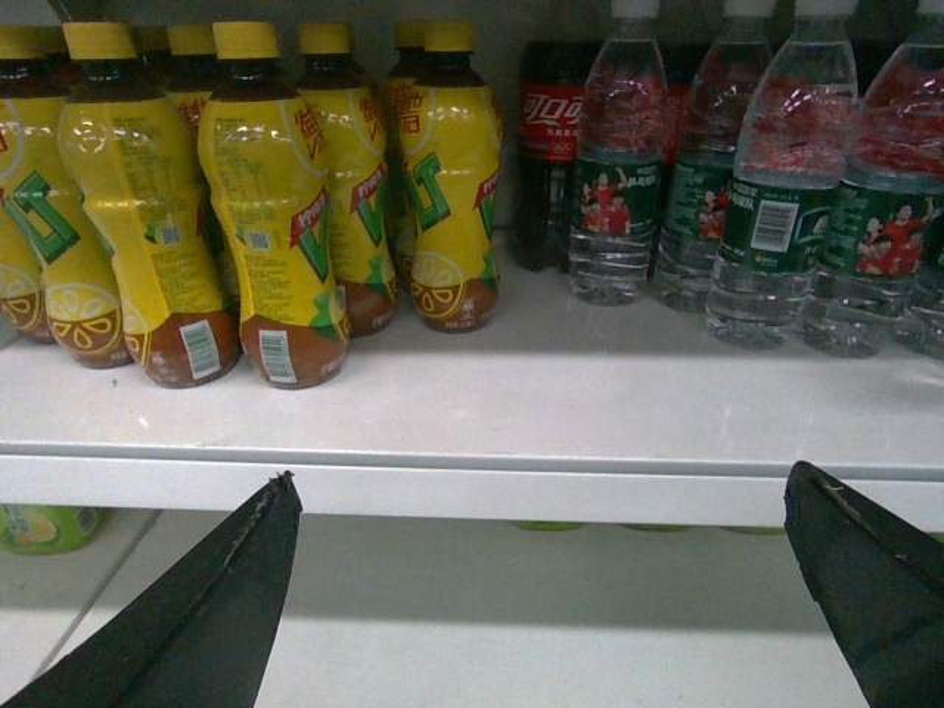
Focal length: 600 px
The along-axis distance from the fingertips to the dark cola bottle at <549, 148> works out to 43 cm.
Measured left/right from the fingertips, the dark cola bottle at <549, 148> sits 5 cm to the right.
